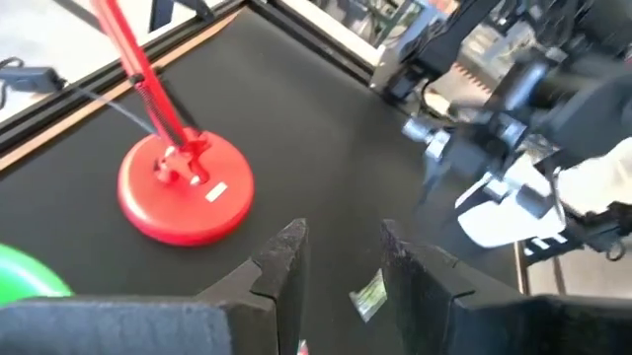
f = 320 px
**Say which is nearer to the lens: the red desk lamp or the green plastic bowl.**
The green plastic bowl

